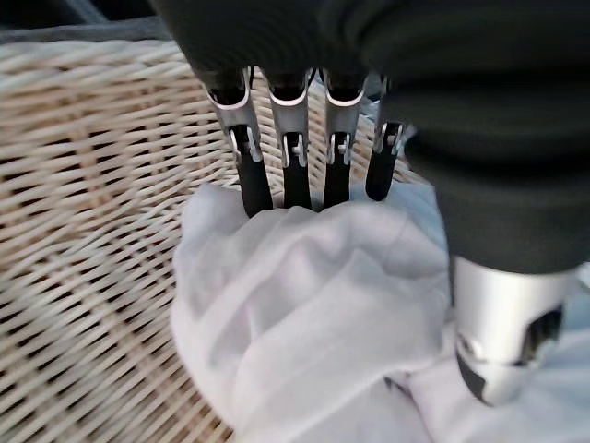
Q: For my depth test, please say which of the spot at pixel (350, 415) and the spot at pixel (172, 233) is the farther object.
A: spot at pixel (172, 233)
Q: From this vantage point, how far off is the spot at pixel (473, 372) (cm)? Number only.
A: 7.9
Q: Find out if the spot at pixel (505, 374) is farther than 10 cm from the camera
A: No.
